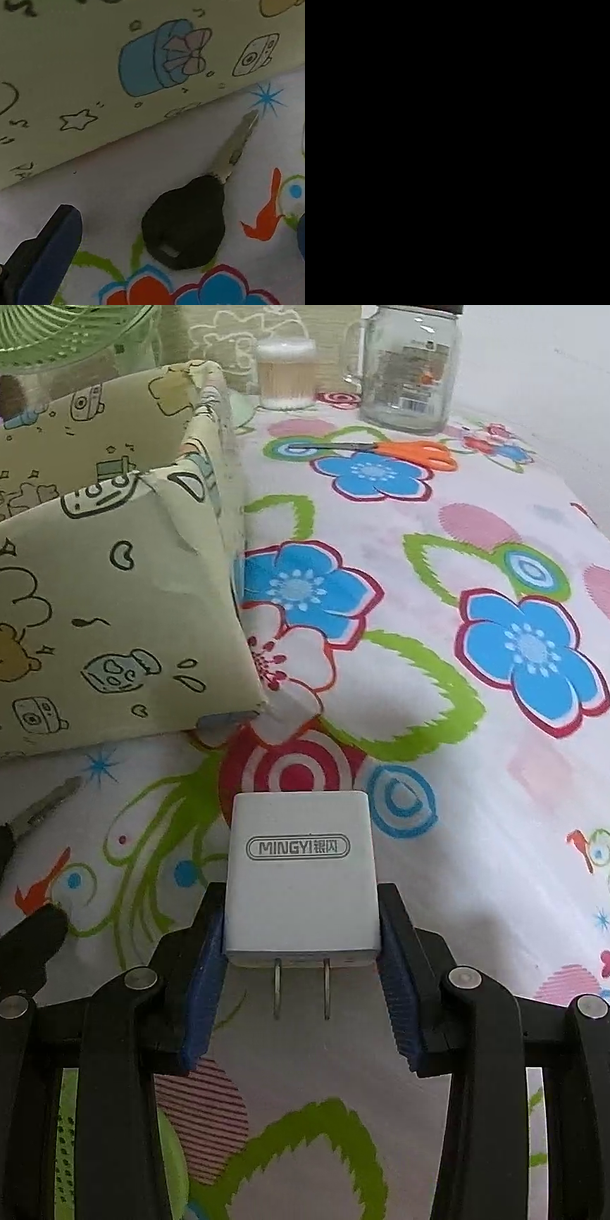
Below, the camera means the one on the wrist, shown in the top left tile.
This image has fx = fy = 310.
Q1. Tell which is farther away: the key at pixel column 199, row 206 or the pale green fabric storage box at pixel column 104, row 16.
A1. the key

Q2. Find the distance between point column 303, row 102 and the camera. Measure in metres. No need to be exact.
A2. approx. 0.13 metres

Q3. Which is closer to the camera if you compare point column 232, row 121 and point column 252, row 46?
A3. point column 252, row 46

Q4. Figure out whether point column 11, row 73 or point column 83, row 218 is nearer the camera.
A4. point column 11, row 73

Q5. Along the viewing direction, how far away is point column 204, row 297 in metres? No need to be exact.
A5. approx. 0.11 metres

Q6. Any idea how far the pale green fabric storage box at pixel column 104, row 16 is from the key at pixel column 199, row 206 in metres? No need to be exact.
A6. approx. 0.08 metres

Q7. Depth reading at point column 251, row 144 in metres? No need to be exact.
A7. approx. 0.13 metres

